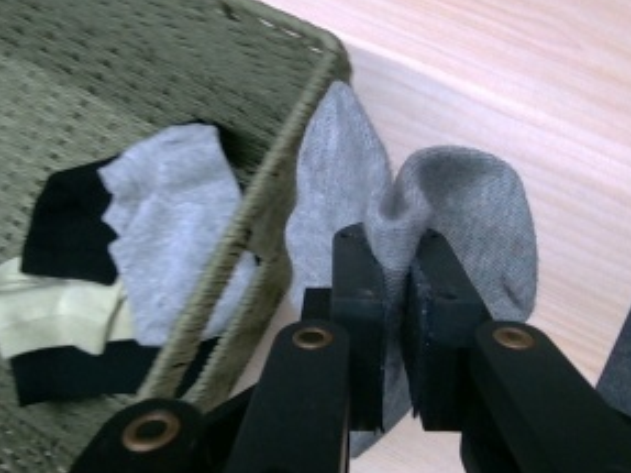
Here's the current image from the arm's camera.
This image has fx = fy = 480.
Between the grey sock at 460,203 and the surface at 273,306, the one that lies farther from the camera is the surface at 273,306.
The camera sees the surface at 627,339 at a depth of 33.9 inches.
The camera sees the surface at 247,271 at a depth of 9.9 inches.
